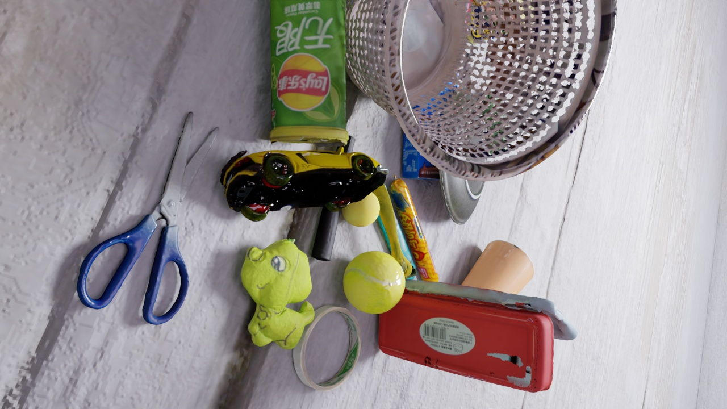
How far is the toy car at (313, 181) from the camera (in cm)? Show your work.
Opposite edges: (219, 178), (388, 173)
Real span parallel to the image plane: about 15.1 cm
Span in the image = sqrt((388 - 219)^2 + (178 - 173)^2) = 169 px
Focal length: about 520 px
Distance = focal length * real span / span in the image = 520 * 15.1 / 169 = 46.5 cm
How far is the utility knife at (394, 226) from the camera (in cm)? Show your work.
Opposite edges: (376, 189), (409, 279)
Real span parallel to the image plane: about 11.2 cm
Span in the image = sqrt((409 - 376)^2 + (279 - 189)^2) = 96 px
Distance = focal length * real span / span in the image = 520 * 11.2 / 96 = 60.7 cm
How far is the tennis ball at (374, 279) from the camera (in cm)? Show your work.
Opposite edges: (374, 251), (374, 314)
Real span parallel to the image plane: about 6.6 cm
Span in the image = 314 - 251 = 63 px
Distance = focal length * real span / span in the image = 520 * 6.6 / 63 = 54.5 cm
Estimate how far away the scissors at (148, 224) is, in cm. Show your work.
Opposite edges: (192, 116), (142, 310)
Real span parallel to the image plane: about 15.3 cm
Span in the image = sqrt((192 - 142)^2 + (310 - 116)^2) = 200 px
Distance = focal length * real span / span in the image = 520 * 15.3 / 200 = 39.8 cm
